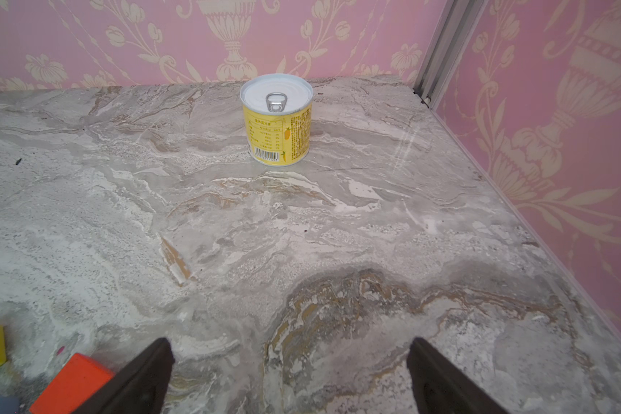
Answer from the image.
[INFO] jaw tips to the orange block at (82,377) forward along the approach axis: 2.3 centimetres
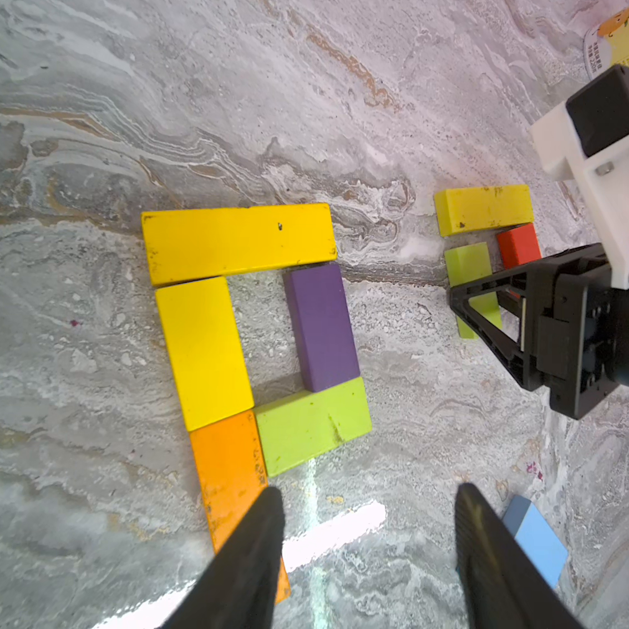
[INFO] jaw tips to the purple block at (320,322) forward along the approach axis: 10.8 centimetres
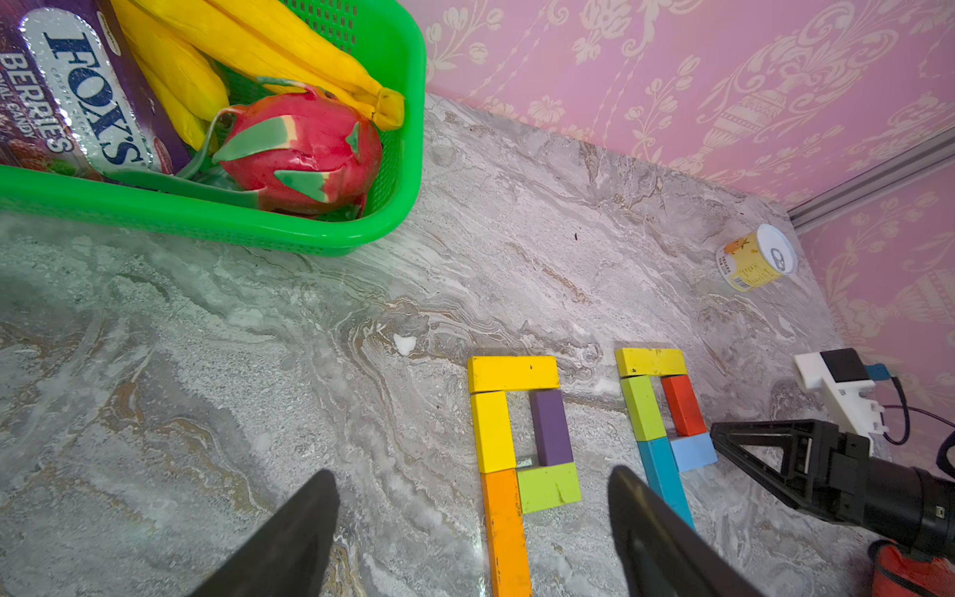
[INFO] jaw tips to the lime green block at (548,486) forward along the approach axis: 12.7 centimetres
